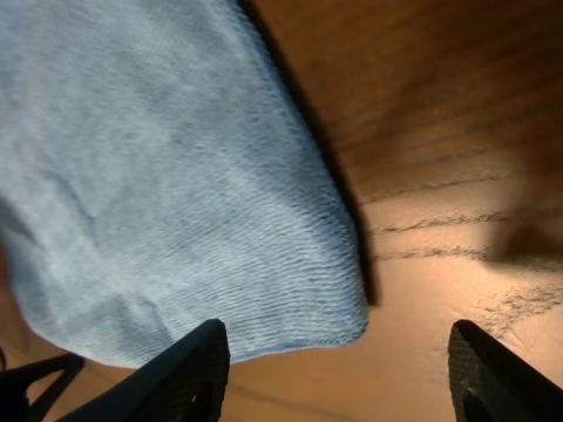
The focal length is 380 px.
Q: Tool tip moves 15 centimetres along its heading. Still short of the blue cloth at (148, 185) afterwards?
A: No
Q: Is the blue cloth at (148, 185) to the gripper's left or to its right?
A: It's left for the blue cloth at (148, 185).
